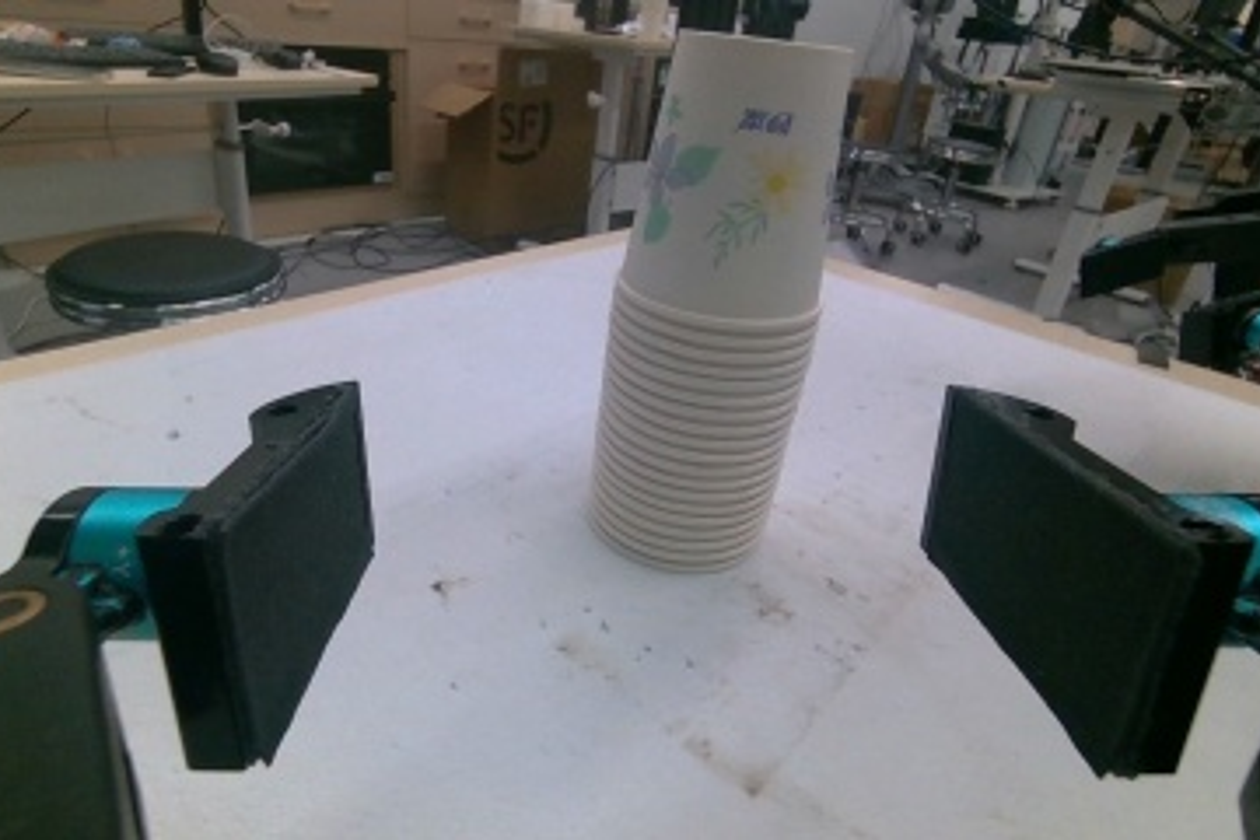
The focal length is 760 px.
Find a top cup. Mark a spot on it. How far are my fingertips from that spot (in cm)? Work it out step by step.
Where the fingertips would meet: at (646, 469), depth: about 11.4 cm
Top cup: at (726, 243), depth: about 22.8 cm
Ahead = object depth - fingertip depth = 22.8 - 11.4 = 11.4 cm
Right of the fingertips: about 3.4 cm
Down from the fingertips: about -6.0 cm
Total distance = sqrt(ahead^2 + right^2 + down^2) = sqrt(11.4^2 + 3.4^2 + (-6.0)^2) = 13.3 cm
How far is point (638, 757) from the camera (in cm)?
21.1
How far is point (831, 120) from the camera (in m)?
0.221
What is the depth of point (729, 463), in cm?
26.1
